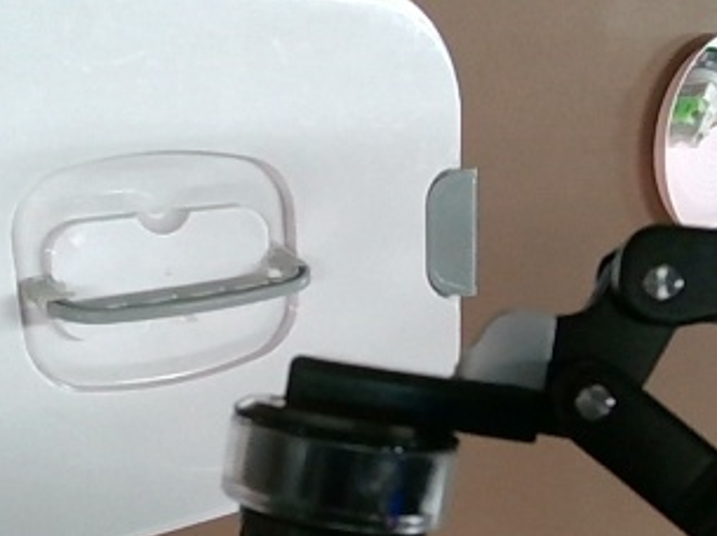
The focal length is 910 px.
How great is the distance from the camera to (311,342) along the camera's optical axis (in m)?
0.424

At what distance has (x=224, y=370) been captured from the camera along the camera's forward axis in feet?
1.321

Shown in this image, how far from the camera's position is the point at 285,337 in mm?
416

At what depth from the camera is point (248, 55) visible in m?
0.390

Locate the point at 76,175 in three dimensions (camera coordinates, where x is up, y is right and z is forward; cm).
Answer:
(3.5, -11.0, 35.9)

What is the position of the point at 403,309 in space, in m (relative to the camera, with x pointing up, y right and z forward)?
(-0.021, 0.022, 0.449)

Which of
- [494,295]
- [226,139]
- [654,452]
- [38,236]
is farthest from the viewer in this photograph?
[494,295]

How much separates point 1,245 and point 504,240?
0.419 m

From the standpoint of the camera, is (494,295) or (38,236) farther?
(494,295)

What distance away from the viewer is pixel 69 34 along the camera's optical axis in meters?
0.349

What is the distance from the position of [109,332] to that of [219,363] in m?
0.052

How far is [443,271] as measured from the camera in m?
0.456

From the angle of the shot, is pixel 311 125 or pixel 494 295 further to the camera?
pixel 494 295

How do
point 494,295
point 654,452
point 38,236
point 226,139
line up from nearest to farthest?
point 654,452, point 38,236, point 226,139, point 494,295

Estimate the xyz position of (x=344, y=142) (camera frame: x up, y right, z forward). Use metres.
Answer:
(0.056, -0.007, 0.420)

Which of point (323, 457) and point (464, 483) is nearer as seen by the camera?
point (323, 457)

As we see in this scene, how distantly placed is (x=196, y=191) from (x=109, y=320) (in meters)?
0.076

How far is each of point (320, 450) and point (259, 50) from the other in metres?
0.292

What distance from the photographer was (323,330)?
426 mm

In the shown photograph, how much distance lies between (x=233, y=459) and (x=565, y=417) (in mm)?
49

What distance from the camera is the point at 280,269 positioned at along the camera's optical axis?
0.406 metres

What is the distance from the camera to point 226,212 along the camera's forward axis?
0.394 m
